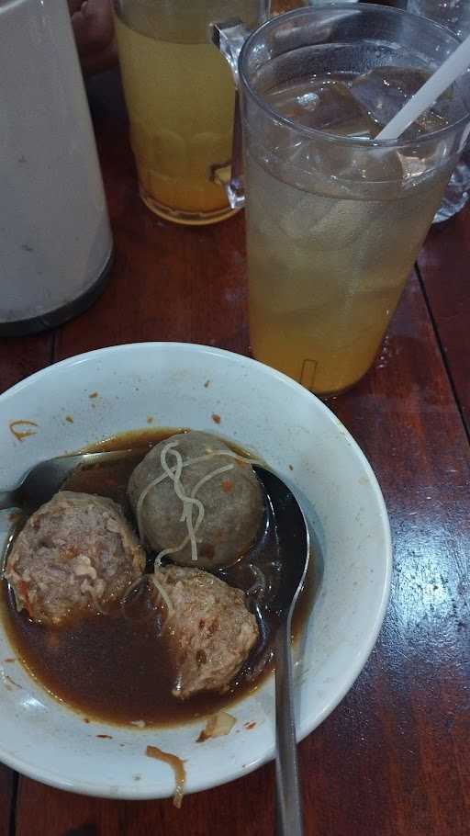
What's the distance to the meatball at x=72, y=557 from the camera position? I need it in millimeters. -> ~340 millimeters.
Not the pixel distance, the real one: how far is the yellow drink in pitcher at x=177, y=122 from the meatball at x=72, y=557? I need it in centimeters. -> ~22.8 centimeters.
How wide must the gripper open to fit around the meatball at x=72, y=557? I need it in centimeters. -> ~4.6 centimeters.
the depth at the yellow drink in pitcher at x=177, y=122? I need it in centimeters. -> ~43.8 centimeters.
